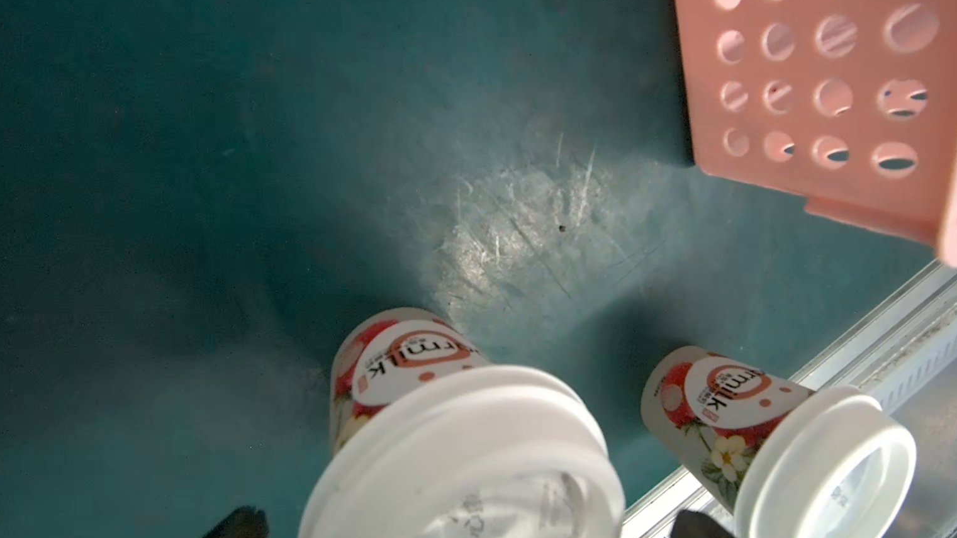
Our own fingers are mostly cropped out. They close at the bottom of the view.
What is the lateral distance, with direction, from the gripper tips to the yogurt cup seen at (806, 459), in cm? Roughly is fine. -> right 11
